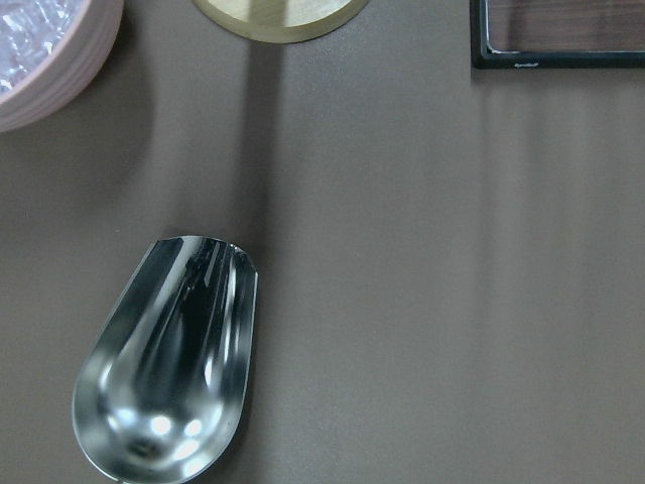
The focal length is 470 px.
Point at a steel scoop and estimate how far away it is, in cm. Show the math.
Position in the image: (165, 374)
Opposite edges: (96, 345), (247, 378)
Size in the image = √((247 - 96)² + (378 - 345)²) = 155 px
Real size ≈ 9.3 cm
Depth = focal length × real size / size in the image = 470 × 9.3 / 155 = 28.2 cm
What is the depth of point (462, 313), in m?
0.31
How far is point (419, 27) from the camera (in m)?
0.32
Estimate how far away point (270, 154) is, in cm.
31.6
